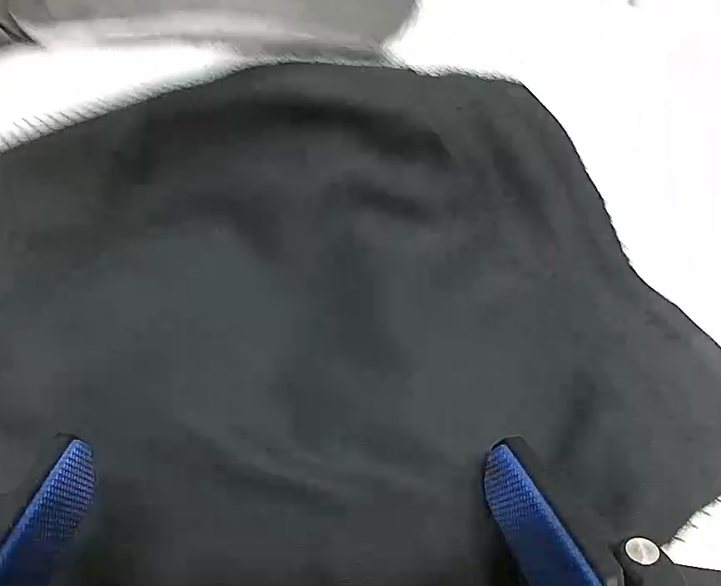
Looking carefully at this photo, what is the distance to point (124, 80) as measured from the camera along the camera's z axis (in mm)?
433

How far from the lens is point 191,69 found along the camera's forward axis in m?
0.45

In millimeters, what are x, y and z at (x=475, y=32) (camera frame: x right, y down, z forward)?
(139, -293, 524)

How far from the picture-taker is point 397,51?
0.47 metres

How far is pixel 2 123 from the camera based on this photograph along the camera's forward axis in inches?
15.10

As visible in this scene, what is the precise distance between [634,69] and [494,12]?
0.20 metres

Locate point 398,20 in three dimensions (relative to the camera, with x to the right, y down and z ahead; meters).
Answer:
(0.049, -0.291, 0.500)

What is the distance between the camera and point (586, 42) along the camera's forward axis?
537 mm

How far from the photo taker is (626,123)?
40.1cm

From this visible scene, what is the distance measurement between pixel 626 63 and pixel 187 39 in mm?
488

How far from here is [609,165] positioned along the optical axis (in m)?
0.35

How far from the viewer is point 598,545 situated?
0.08m

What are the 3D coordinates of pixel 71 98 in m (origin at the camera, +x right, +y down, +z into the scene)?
(-0.269, -0.190, 0.411)

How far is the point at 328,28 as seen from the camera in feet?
1.50
